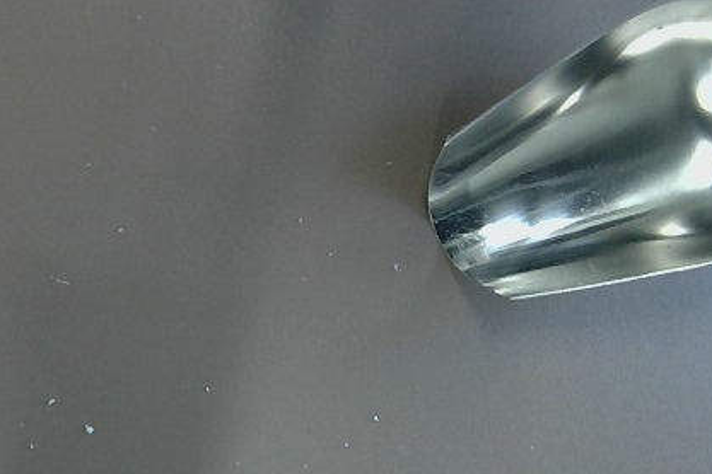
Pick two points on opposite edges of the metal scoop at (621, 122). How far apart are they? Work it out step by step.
Real size ≈ 9.5 cm
Edge pixels: (605, 34), (651, 275)
Size in pixels = √((651 - 605)² + (275 - 34)²) = 245 px
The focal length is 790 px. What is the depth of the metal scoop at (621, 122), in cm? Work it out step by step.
Distance from the camera = focal length · real size / size in pixels = 790 · 9.5 / 245 = 30.6 cm
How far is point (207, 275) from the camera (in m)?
0.327
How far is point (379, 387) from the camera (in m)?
0.325
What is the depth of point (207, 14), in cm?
32.9
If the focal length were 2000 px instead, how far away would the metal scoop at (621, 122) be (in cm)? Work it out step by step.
Distance from the camera = focal length · real size / size in pixels = 2000 · 9.5 / 245 = 77.6 cm
